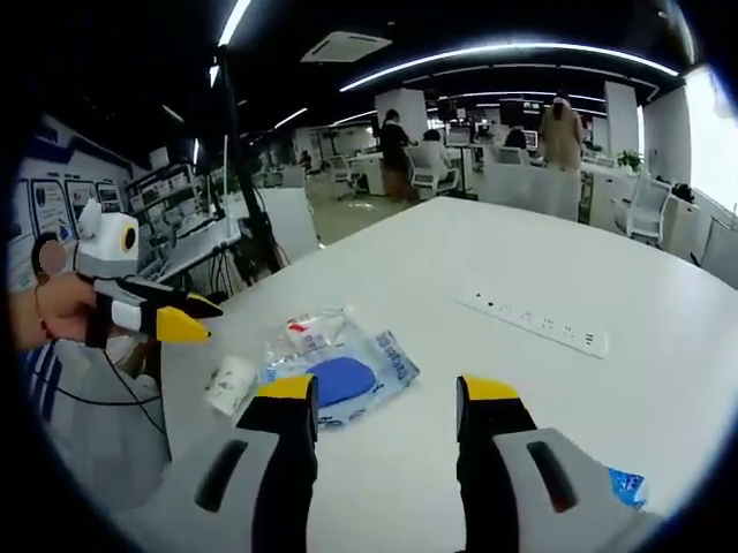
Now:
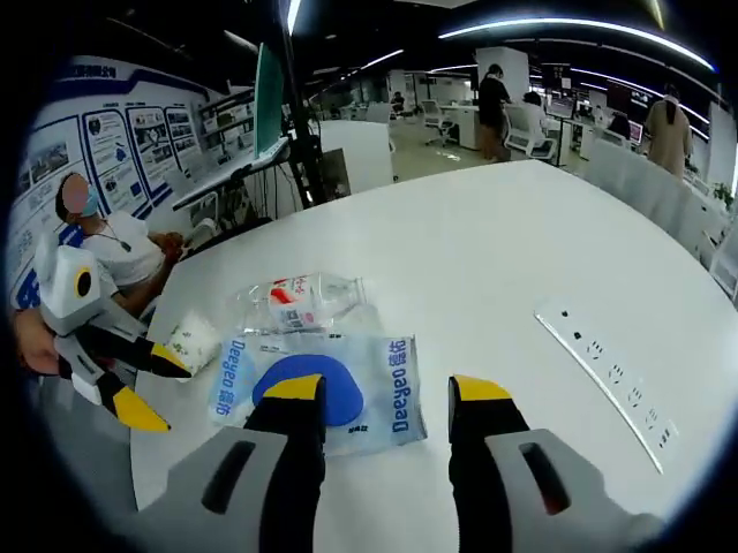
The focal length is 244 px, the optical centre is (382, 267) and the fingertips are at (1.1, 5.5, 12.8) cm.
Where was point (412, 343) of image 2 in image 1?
[390, 333]
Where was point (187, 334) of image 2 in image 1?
[229, 373]
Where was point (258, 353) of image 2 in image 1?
[288, 372]
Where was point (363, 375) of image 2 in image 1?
[367, 359]
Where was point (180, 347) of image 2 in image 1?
[226, 384]
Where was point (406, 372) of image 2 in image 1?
[392, 347]
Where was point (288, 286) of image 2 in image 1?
[299, 320]
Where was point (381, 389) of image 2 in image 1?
[382, 362]
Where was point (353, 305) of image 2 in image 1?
[343, 325]
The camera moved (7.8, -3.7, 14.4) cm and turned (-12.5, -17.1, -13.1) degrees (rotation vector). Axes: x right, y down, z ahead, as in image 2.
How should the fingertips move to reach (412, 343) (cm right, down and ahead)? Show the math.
In image 1: (390, 333)
Lens distortion: small
Without the rotation = (390, 333) rotated by (12.5, 17.1, 13.1) degrees = (454, 289)
Shift in y = 289 - 343 = -54 px
Pixels from centre = 289 - 267 = 22 px
Depth = (focal length * move down - pixels from centre * move ahead) / shift = (244 * (-3.7) - 22 * 14.4) / (-54) = (-902.8 - 316.8) / (-54) = -1219.6 / (-54) = 22.6 cm
Right of the camera ~ 2.9 cm
Down from the camera ~ 7.3 cm
Offset = (right, down, depth) - fingertips = (2.9, 7.3, 22.6) - (1.1, 5.5, 12.8) = (1.8, 1.8, 9.8) cm
Is that point where the fingertips would close? no
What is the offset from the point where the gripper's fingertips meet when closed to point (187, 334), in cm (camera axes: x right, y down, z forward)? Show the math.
In image 1: (229, 373)
Lens distortion: too large to triangulate
Estimated depth ~ 20.1 cm
Right of the camera ~ -21.9 cm
Down from the camera ~ 7.5 cm
Offset = (right, down, depth) - fingertips = (-21.9, 7.5, 20.1) - (1.1, 5.5, 12.8) = (-23.0, 2.0, 7.3) cm
Is that point where the fingertips would close? no
